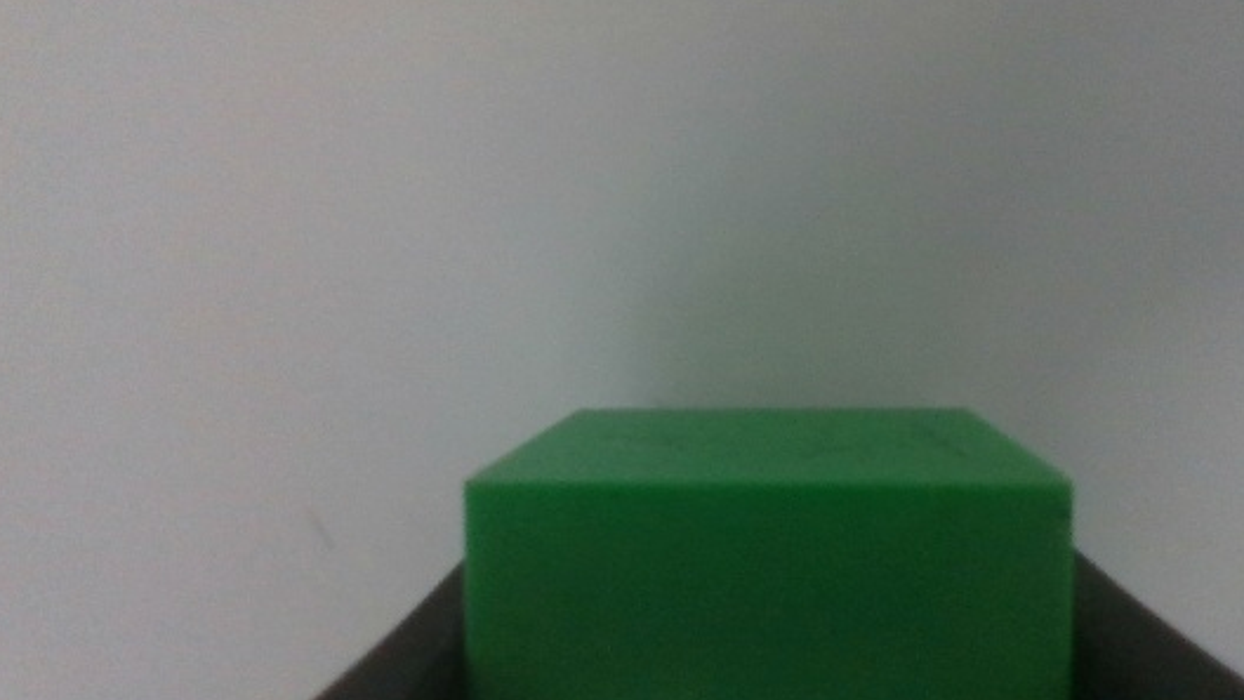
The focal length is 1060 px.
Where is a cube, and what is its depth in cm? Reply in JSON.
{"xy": [769, 578], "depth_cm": 9.2}
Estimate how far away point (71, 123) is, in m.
0.156
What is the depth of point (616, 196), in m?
0.158
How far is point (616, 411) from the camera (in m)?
0.154
